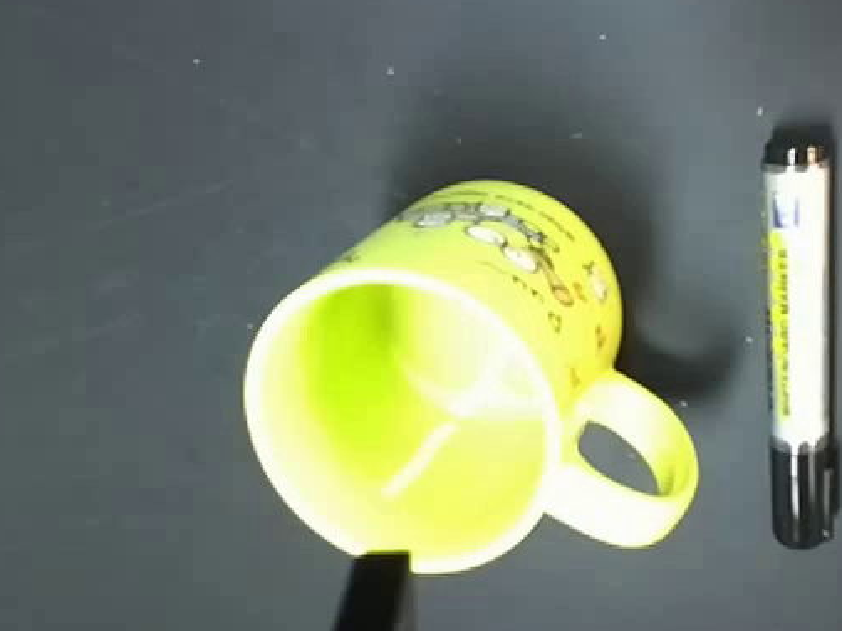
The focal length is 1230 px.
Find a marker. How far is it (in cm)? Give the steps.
Pixel: (804, 304)
Opposite edges: (798, 119), (803, 549)
Apparent size = sqrt((803 - 798)^2 + (549 - 119)^2) = 430 px
Actual size ≈ 13.5 cm
Depth = focal length * actual size / apparent size = 1230 * 13.5 / 430 = 38.6 cm
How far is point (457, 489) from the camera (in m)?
0.363
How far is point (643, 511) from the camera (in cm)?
34.1
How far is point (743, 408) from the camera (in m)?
0.393
